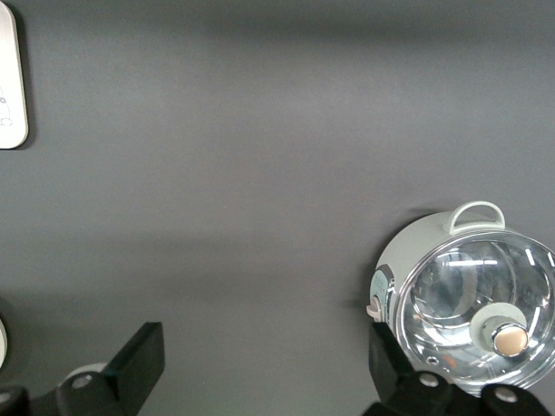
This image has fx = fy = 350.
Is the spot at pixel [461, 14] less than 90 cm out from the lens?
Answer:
Yes.
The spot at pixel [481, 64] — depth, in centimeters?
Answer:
Maybe 53 cm.
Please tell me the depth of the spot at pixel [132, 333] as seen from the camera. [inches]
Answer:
I'd estimate 25 in.
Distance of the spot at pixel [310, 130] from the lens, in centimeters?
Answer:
55 cm from the camera.
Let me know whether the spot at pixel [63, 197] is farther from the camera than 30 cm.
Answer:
Yes.
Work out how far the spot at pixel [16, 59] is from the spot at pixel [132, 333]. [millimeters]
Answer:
The distance is about 480 mm.
